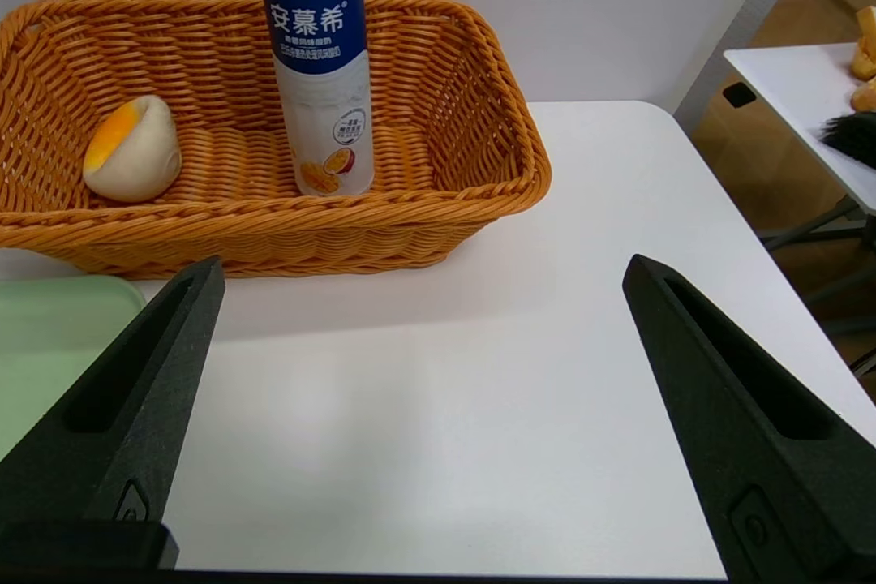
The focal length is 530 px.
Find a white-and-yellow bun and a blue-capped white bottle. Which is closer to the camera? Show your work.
White-and-yellow bun: pixel (132, 150), depth ~ 31.2 cm
Blue-capped white bottle: pixel (324, 106), depth ~ 27.7 cm
Comparison: 27.7 < 31.2
Answer: blue-capped white bottle
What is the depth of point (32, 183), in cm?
29.7
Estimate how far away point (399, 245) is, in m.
0.301
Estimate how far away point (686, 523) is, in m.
0.262
